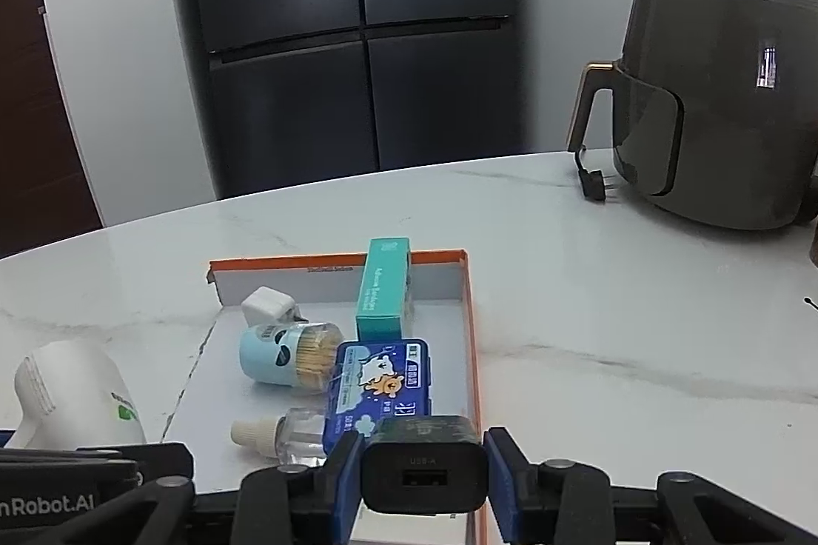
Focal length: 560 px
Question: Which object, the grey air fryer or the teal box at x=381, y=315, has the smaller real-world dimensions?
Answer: teal box

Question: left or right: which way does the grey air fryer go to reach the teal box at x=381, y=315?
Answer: left

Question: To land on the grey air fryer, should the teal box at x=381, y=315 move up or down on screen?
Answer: up

